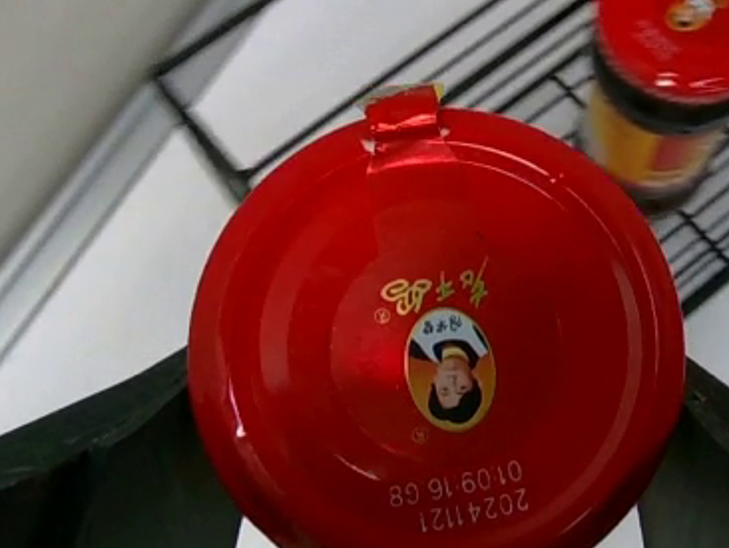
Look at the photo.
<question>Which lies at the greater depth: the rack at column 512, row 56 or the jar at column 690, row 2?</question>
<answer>The rack, it's more distant.</answer>
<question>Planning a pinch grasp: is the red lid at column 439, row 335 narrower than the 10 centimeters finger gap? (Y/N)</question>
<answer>Y.</answer>
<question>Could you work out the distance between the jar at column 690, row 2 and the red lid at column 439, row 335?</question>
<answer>Around 20.7 centimeters.</answer>
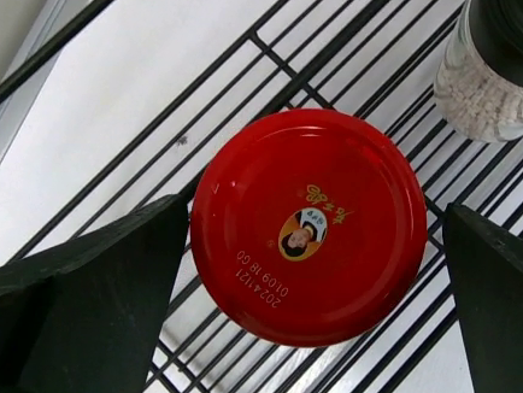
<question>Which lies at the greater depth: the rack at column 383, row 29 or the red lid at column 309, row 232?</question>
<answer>The rack, it's more distant.</answer>
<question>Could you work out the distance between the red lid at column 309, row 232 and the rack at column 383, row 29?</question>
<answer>Around 33.5 centimeters.</answer>
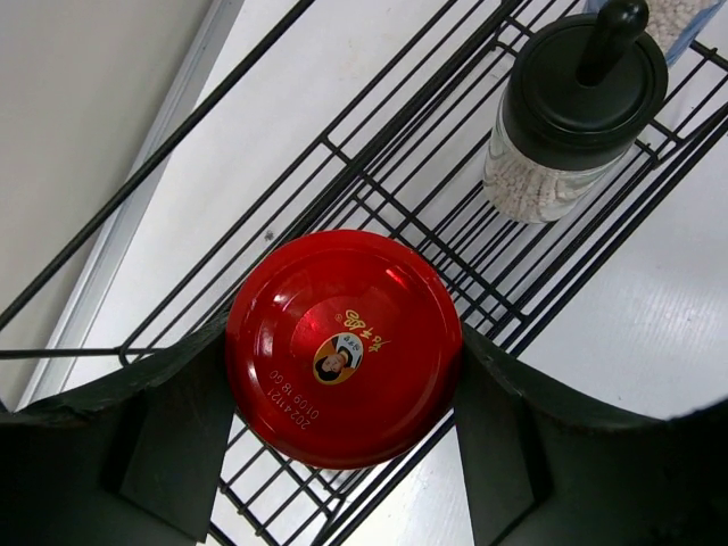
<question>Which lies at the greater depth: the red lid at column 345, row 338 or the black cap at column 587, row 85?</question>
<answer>The black cap, it's more distant.</answer>
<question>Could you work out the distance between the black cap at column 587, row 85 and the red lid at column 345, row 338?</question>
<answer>Around 14.6 centimeters.</answer>
